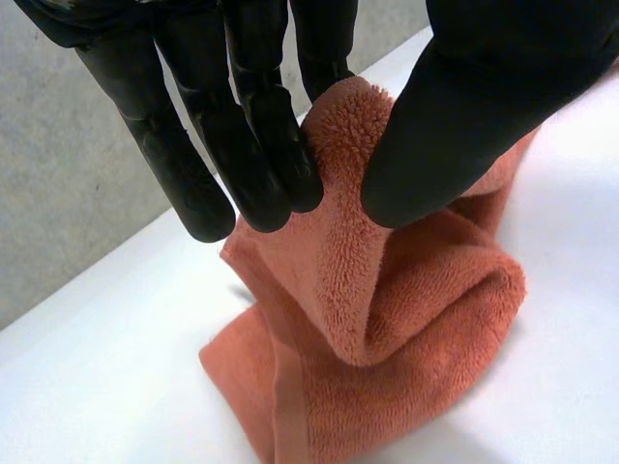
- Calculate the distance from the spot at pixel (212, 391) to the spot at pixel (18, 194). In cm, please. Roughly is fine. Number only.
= 52
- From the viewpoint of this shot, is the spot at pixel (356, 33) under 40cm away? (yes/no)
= no
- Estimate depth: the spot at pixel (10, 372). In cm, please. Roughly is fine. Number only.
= 46
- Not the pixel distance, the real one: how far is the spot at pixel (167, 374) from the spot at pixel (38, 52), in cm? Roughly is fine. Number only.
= 54
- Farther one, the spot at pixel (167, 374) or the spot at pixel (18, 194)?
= spot at pixel (18, 194)
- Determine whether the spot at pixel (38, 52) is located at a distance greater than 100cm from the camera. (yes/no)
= no
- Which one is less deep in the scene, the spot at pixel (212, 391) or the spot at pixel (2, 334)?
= spot at pixel (212, 391)
